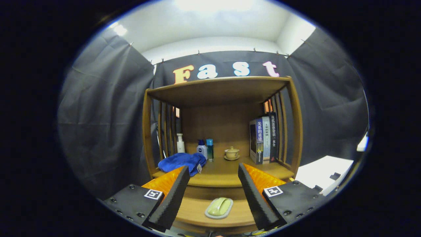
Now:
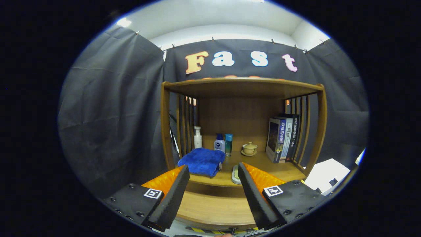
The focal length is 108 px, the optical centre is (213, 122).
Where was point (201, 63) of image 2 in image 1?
[187, 77]
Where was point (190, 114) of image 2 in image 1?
[173, 122]
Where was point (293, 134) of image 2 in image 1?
[272, 132]
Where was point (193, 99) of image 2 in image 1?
[176, 108]
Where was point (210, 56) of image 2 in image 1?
[195, 70]
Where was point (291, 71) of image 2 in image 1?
[273, 78]
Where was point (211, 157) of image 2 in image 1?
[189, 158]
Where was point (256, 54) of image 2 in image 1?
[238, 65]
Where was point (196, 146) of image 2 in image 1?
[178, 152]
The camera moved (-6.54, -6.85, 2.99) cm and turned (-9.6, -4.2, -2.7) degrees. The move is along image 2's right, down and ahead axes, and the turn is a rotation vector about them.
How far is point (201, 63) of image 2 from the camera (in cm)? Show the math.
In image 1: (187, 77)
Lens distortion: too large to triangulate
Depth ≈ 106.4 cm
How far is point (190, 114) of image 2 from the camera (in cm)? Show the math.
In image 1: (173, 122)
Lens distortion: small
With the camera's turn undone = (173, 122) rotated by (9.6, 4.2, 2.7) degrees = (182, 102)
Parallax in y = 102 − 114 = -12 px
Pixels from centre = 102 − 122 = -20 px
Depth = (focal length × move down − pixels from centre × move ahead) ÷ parallax = (108 × (-6.85) − (-20) × 2.99) ÷ (-12) = (-739.8 − (-59.8)) ÷ (-12) = -680 ÷ (-12) = 56.7 cm
